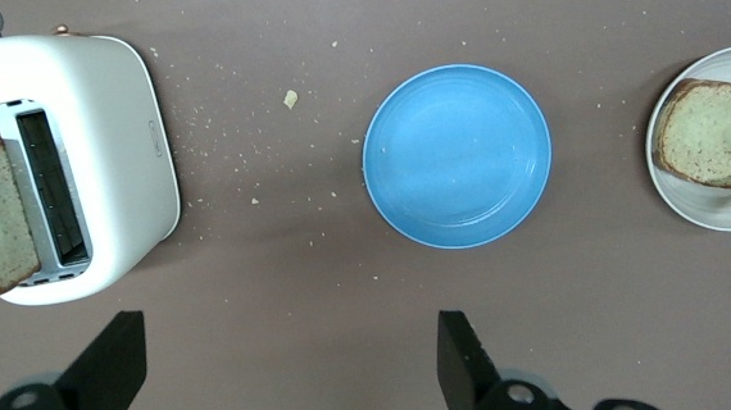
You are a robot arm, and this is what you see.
The blue plate at (458, 154) has a width of 7.9 inches.
As far as I can tell, the blue plate at (458, 154) is 21.2 inches from the camera.
